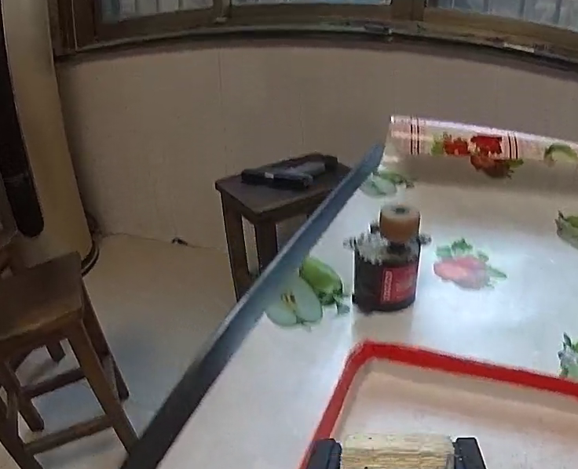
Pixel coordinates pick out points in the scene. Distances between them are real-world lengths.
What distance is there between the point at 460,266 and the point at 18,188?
1.663 meters

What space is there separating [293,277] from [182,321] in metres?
1.259

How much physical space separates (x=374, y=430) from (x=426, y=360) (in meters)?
0.064

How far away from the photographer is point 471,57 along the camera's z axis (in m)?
1.236

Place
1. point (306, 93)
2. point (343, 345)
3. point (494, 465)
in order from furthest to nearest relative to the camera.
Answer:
point (306, 93)
point (343, 345)
point (494, 465)

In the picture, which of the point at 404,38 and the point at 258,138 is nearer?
the point at 404,38

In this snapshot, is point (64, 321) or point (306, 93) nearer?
point (64, 321)

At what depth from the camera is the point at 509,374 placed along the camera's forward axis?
30.6cm

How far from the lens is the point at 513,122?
1.261 meters

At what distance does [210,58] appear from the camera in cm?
155.7

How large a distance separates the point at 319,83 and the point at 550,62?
68.0 centimetres

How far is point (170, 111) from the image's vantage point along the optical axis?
1707mm

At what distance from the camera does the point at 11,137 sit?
4.983 feet

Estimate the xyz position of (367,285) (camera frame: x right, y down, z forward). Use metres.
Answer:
(0.067, 0.043, 0.406)

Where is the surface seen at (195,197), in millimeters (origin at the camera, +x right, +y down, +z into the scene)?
(-367, -151, 1865)

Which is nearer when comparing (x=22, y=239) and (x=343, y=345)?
(x=343, y=345)

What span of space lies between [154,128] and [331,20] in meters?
0.758

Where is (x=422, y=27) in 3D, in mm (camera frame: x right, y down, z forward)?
(355, -626, 1306)

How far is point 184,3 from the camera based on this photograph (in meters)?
1.714

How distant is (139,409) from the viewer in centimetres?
128.8

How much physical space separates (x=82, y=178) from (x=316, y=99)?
1142mm

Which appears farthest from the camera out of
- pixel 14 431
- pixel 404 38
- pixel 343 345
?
pixel 404 38

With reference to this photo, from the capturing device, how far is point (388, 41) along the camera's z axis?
130.2 centimetres
